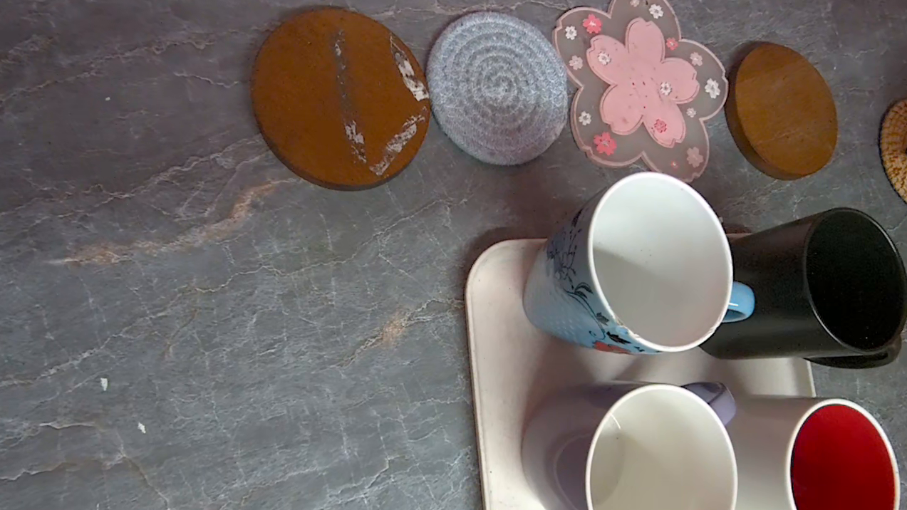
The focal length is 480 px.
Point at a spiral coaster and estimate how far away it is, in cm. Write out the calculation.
Pixel: (498, 82)
Edge pixels: (487, 12), (509, 165)
Apparent size = √((509 - 487)² + (165 - 12)²) = 155 px
Actual size ≈ 10.6 cm
Depth = focal length · actual size / apparent size = 480 · 10.6 / 155 = 32.8 cm
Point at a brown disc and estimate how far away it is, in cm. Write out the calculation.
Pixel: (341, 91)
Edge pixels: (264, 43), (414, 155)
Apparent size = √((414 - 264)² + (155 - 43)²) = 187 px
Actual size ≈ 10.9 cm
Depth = focal length · actual size / apparent size = 480 · 10.9 / 187 = 28.0 cm
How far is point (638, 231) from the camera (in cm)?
27.1
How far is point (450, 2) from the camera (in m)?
0.343
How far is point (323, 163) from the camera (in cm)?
29.1
